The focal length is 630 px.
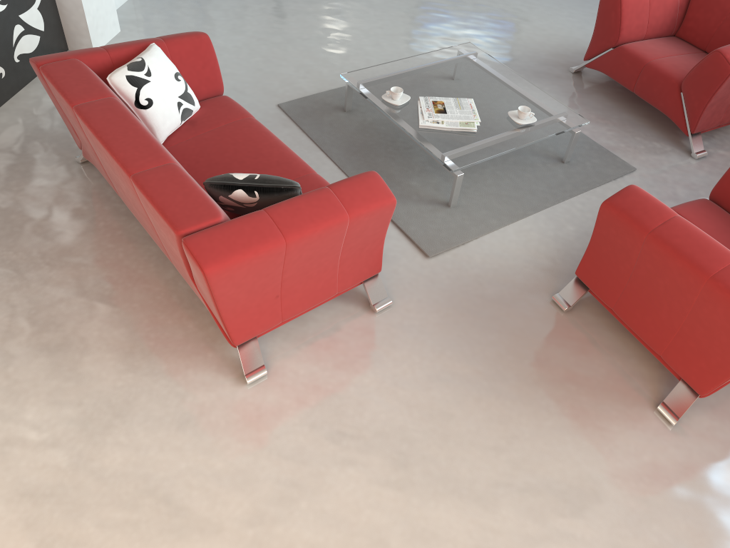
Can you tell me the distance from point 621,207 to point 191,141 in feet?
6.95

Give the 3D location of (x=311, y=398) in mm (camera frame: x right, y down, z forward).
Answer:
(-229, 530, 2693)

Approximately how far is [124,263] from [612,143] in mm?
3202

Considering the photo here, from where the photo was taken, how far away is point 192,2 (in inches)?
209

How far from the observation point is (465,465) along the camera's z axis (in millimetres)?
2530

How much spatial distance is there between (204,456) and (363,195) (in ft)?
3.98

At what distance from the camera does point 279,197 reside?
8.45 feet

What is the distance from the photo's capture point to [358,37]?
5.09 metres

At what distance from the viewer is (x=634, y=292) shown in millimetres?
2853

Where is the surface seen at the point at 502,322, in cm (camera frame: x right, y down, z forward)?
(67, 23, 308)

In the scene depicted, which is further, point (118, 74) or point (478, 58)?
point (478, 58)

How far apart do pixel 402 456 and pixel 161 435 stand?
0.97 metres

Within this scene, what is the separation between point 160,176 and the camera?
2490mm

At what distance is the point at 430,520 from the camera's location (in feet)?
7.75

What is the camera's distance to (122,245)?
128 inches

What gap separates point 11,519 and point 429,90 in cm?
316

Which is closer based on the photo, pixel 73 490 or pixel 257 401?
pixel 73 490

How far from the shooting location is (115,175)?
9.21 ft

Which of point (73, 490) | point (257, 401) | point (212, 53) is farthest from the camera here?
point (212, 53)

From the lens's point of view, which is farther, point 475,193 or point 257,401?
point 475,193

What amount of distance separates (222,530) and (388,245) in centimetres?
168

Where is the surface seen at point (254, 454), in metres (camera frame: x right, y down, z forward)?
(-0.43, 0.71, 2.49)

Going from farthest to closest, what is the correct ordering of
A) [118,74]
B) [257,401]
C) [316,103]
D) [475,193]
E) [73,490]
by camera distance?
[316,103]
[475,193]
[118,74]
[257,401]
[73,490]
